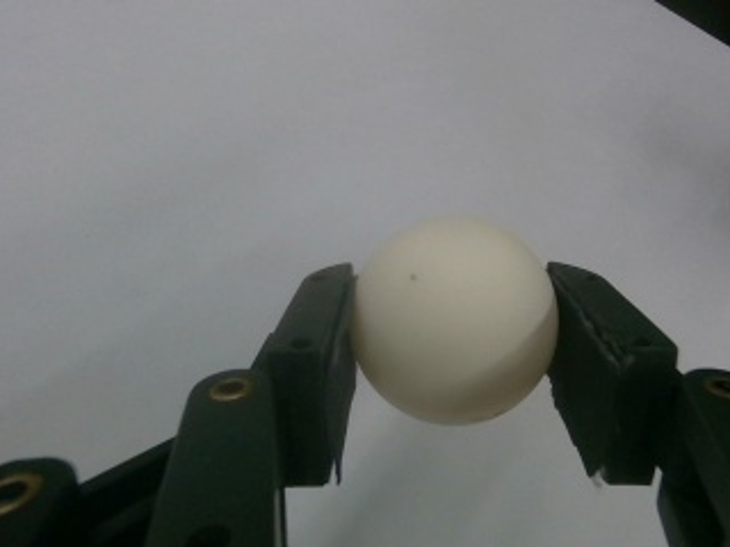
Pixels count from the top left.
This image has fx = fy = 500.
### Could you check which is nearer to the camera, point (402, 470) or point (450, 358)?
Point (450, 358)

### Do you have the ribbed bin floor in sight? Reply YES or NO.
NO

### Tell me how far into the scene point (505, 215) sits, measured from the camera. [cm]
Approximately 25 centimetres

